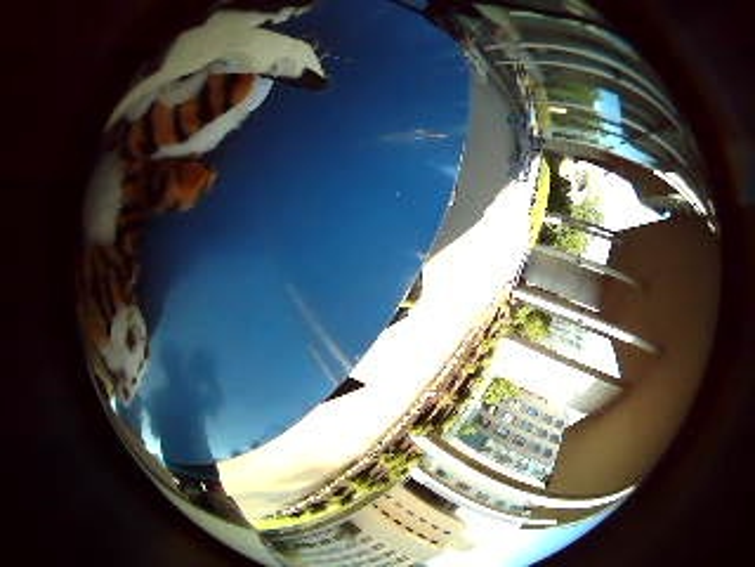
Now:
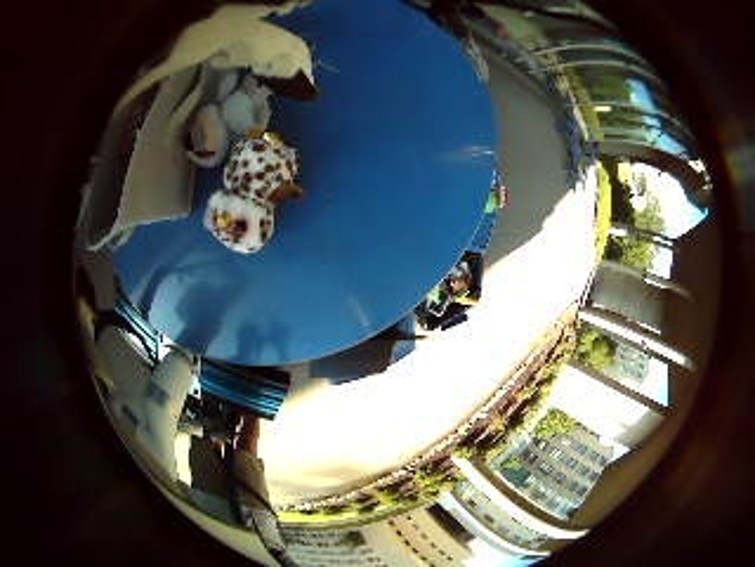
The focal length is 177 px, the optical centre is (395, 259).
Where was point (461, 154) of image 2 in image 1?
[408, 122]
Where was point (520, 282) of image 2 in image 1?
[459, 269]
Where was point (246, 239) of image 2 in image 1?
out of view
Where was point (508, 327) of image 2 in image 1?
[448, 312]
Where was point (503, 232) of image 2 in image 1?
[445, 222]
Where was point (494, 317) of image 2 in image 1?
[434, 306]
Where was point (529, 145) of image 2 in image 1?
[481, 132]
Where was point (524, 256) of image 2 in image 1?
[465, 244]
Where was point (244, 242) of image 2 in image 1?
out of view
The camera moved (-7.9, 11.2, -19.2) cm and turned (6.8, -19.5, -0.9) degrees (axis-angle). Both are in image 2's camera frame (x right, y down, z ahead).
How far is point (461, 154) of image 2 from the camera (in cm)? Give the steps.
Same point in image 1: (408, 122)
Lens distortion: too large to triangulate
Depth ≈ 35.6 cm
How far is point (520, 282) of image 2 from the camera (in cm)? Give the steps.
Same point in image 1: (459, 269)
Lens distortion: too large to triangulate
Depth ≈ 213.2 cm
